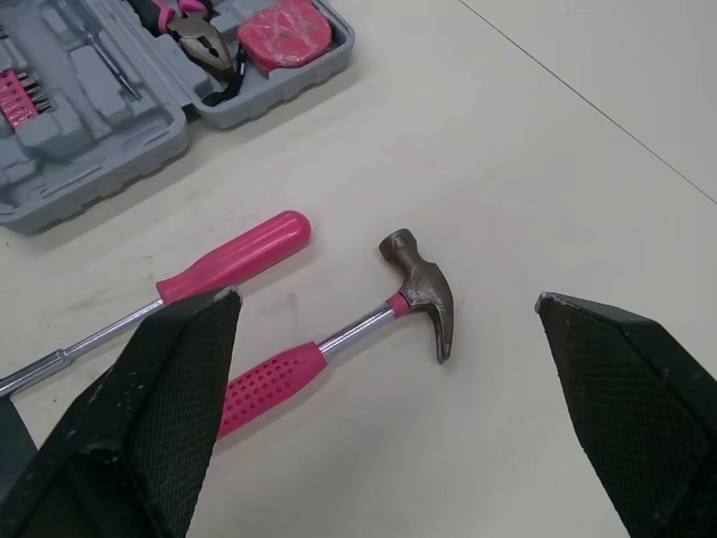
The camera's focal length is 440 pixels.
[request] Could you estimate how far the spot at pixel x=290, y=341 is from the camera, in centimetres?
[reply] 22.9 cm.
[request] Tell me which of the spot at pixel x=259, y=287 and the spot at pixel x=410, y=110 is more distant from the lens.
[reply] The spot at pixel x=410, y=110.
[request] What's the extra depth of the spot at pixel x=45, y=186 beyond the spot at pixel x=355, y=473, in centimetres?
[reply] 4.6 cm.
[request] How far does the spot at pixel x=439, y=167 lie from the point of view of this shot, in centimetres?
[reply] 27.2 cm.
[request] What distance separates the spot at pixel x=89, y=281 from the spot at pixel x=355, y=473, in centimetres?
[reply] 17.5 cm.
